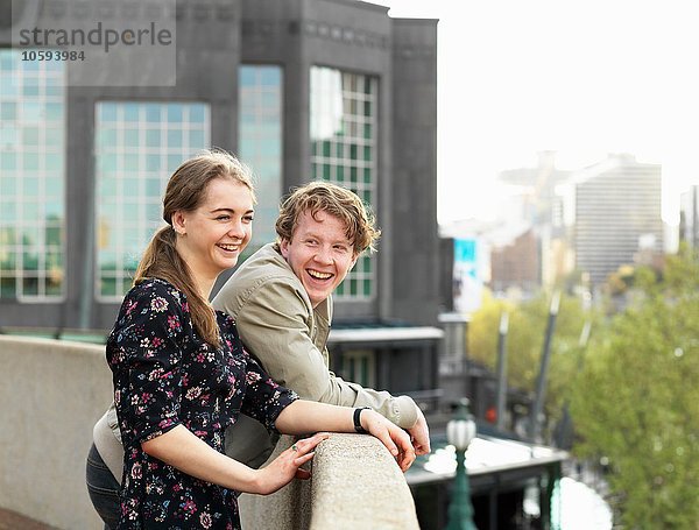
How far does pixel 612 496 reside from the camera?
37375mm

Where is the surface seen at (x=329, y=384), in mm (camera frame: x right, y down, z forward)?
(-78, 459, 3406)

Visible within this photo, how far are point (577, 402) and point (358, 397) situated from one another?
28683 mm

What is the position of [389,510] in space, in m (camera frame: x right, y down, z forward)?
(0.10, 0.62, 2.23)

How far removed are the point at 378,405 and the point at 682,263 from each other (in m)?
29.6

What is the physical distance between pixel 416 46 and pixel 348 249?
3834 cm

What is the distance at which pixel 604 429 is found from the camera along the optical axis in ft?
95.9

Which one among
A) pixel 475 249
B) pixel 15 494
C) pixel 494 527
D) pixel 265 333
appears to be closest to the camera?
pixel 265 333

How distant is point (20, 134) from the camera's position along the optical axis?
35.1 meters

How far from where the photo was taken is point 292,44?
3622 cm

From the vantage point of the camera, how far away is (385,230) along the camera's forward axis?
39.7 m

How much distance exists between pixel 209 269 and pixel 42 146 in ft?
114

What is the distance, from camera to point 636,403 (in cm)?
2906

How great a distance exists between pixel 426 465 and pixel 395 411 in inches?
811

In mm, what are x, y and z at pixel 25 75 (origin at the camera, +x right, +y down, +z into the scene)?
(-12611, -7381, 34594)

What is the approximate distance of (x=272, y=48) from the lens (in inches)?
1433

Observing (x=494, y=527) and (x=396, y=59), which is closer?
(x=494, y=527)

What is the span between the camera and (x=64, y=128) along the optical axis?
35.0 m

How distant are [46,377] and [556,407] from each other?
5350cm

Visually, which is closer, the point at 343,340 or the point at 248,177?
the point at 248,177

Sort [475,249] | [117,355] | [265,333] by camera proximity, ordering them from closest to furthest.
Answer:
[117,355] → [265,333] → [475,249]

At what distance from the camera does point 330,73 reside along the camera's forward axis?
37.6m

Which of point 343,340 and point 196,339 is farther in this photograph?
point 343,340
